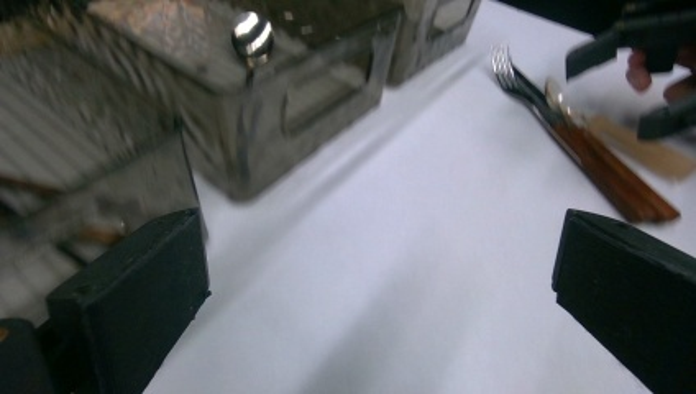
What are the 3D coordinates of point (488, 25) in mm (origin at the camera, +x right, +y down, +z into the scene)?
(168, -206, 425)

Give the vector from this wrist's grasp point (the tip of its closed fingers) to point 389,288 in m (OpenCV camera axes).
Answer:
(0.012, 0.041, 0.075)

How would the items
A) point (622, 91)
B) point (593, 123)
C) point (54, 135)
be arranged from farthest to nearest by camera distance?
point (622, 91), point (593, 123), point (54, 135)

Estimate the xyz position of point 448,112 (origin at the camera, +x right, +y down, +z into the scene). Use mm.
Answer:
(85, -71, 299)

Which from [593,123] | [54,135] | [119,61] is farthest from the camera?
[593,123]

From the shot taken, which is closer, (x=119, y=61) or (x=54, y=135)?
(x=119, y=61)

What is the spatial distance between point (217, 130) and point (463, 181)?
0.16m

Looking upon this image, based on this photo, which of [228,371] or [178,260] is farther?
[228,371]

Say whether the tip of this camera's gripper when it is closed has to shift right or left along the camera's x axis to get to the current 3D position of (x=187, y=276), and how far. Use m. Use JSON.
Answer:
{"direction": "left", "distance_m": 0.044}

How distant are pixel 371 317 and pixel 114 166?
128mm

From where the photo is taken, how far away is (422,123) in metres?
0.28

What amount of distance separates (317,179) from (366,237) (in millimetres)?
51

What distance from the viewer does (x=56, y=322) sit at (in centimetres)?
5.1

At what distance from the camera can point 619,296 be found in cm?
7.0

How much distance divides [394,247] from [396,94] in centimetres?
15.5

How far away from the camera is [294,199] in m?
0.22

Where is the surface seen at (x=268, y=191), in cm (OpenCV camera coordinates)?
(-4.9, -0.4, 21.8)

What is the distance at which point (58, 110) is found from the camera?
0.23 metres

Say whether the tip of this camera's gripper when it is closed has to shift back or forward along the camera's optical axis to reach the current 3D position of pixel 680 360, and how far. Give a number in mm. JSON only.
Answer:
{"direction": "back", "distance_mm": 53}

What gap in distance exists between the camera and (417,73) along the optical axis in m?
0.33

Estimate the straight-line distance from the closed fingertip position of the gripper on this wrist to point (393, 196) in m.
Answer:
0.12

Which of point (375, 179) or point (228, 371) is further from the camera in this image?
point (375, 179)

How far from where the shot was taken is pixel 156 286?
6.6 cm

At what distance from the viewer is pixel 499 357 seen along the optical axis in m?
0.17

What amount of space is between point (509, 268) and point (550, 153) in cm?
12.7

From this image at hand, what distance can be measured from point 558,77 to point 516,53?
0.05m

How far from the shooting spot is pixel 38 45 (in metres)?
0.18
